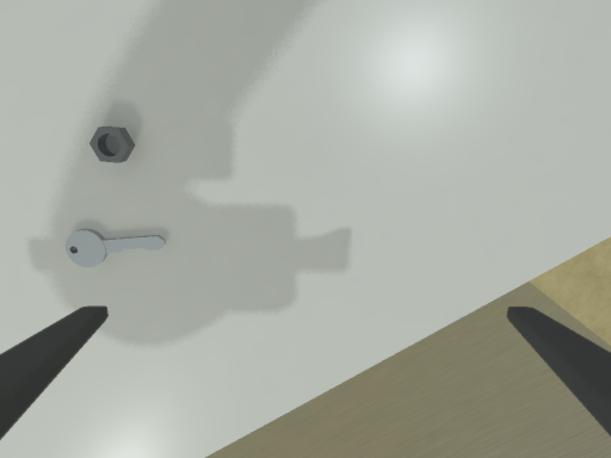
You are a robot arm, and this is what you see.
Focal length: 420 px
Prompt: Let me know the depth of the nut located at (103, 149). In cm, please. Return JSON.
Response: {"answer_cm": 20.1}

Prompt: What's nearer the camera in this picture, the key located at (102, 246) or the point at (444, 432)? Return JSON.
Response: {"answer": "key located at (102, 246)"}

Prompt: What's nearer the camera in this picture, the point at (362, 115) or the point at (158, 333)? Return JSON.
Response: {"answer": "point at (362, 115)"}

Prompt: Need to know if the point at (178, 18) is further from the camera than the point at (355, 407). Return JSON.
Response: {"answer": false}

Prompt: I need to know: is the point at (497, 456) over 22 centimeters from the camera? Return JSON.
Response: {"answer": true}

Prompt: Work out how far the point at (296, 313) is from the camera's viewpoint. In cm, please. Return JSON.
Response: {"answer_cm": 23.1}

